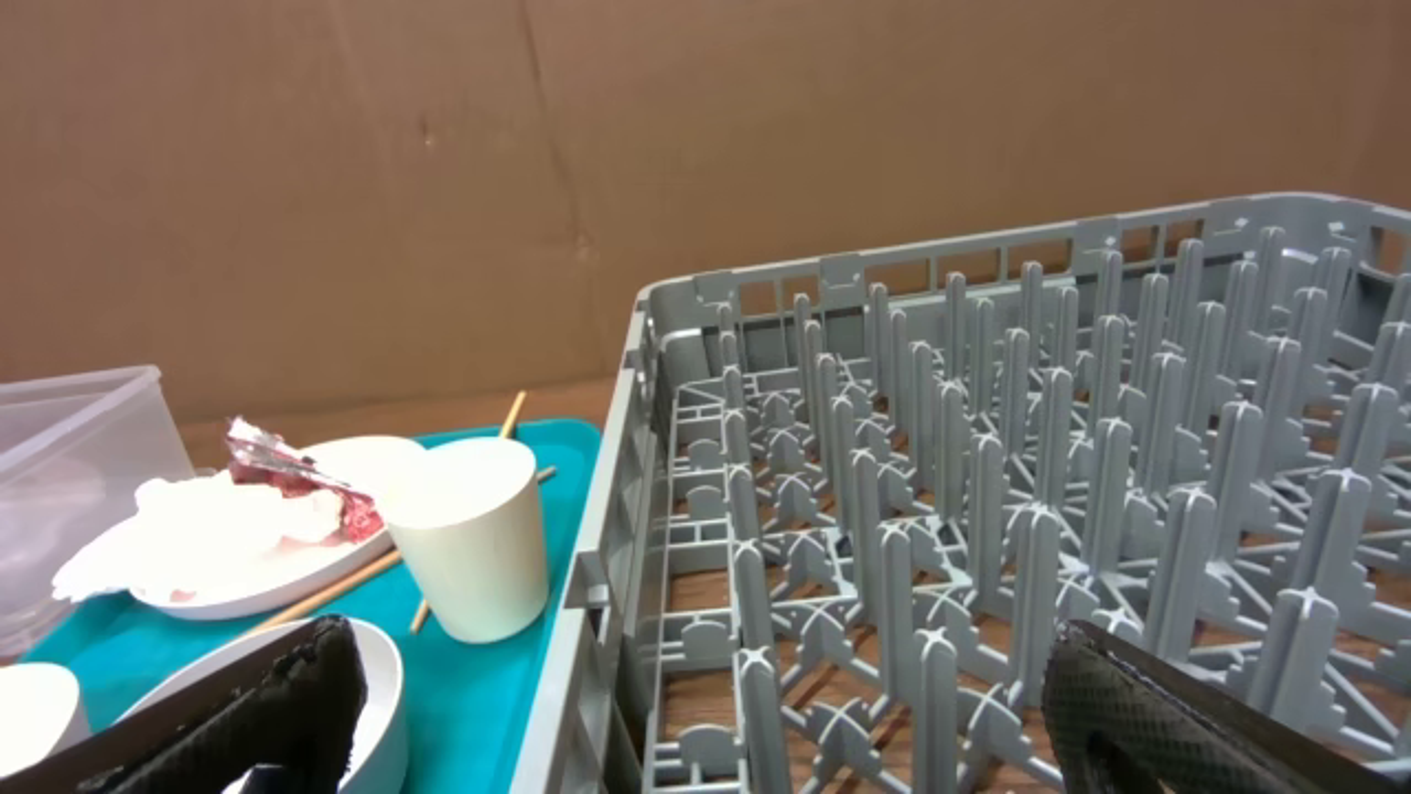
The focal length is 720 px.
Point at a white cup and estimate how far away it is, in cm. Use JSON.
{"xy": [464, 517], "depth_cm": 31.5}
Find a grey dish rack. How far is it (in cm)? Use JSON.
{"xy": [894, 466], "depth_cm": 43.4}
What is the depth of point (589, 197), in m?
0.585
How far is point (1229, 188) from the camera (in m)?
0.555
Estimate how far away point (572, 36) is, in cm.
53.2
